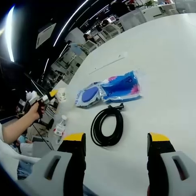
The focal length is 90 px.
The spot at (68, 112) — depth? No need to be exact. 0.52 m from the camera.
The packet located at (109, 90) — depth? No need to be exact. 0.28 m from the camera.
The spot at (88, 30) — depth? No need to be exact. 2.77 m from the camera.
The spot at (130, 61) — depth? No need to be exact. 0.32 m from the camera.
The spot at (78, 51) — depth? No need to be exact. 3.36 m from the camera.
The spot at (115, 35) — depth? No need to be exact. 2.22 m from the camera.
